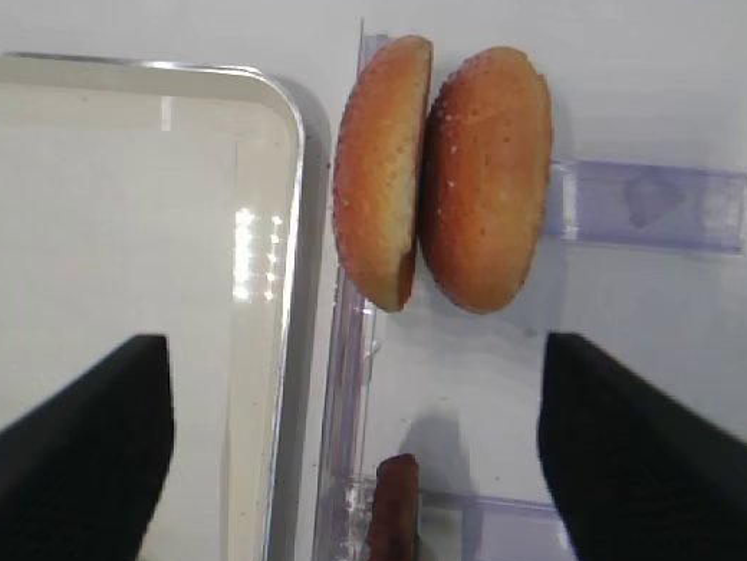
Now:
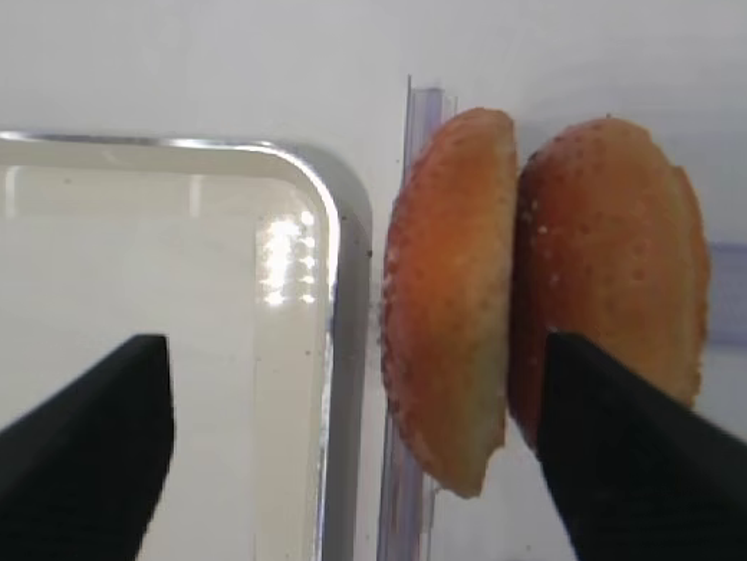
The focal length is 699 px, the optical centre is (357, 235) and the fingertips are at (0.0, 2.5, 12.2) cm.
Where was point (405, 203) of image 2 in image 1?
[352, 96]
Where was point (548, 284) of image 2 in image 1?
[449, 153]
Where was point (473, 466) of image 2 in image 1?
[391, 266]
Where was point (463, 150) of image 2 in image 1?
[393, 56]
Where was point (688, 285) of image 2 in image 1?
[541, 146]
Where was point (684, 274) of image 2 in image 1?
[538, 138]
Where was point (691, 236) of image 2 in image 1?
[543, 116]
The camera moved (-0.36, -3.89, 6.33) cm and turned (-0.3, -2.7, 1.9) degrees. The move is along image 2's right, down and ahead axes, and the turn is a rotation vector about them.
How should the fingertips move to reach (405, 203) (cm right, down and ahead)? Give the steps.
In image 1: (352, 96)
Lens distortion: small
Corrected for the turn = (352, 96) rotated by (0.3, 2.7, -1.9) degrees = (380, 92)
Disparity in y = 92 - 203 = -111 px
Pixels from centre = 92 - 235 = -143 px
Depth = (focal length * move down - pixels from centre * move ahead) / disparity = (699 * (-3.89) - (-143) * 6.33) / (-111) = (-2719.11 - (-905.19)) / (-111) = -1813.92 / (-111) = 16.3 cm
Right of the camera = (x - centre x) * depth / focal length = (405 - 357) * 16.3 / 699 = 1.1 cm
Down from the camera = (y - centre y) * depth / focal length = (203 - 235) * 16.3 / 699 = -0.7 cm
Offset = (right, down, depth) - fingertips = (1.1, -0.7, 16.3) - (0.0, 2.5, 12.2) = (1.1, -3.2, 4.1) cm
Between the fingers? no
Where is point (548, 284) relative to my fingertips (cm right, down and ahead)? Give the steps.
In image 1: (449, 153)
Lens distortion: small
Corrected for the turn = (449, 153) rotated by (0.3, 2.7, -1.9) degrees = (480, 145)
Disparity in y = 145 - 284 = -139 px
Pixels from centre = 145 - 235 = -90 px
Depth = (focal length * move down - pixels from centre * move ahead) / disparity = (699 * (-3.89) - (-90) * 6.33) / (-139) = (-2719.11 - (-569.7)) / (-139) = -2149.41 / (-139) = 15.5 cm
Right of the camera = (x - centre x) * depth / focal length = (548 - 357) * 15.5 / 699 = 4.2 cm
Down from the camera = (y - centre y) * depth / focal length = (284 - 235) * 15.5 / 699 = 1.1 cm
Offset = (right, down, depth) - fingertips = (4.2, 1.1, 15.5) - (0.0, 2.5, 12.2) = (4.2, -1.4, 3.3) cm
Between the fingers? no
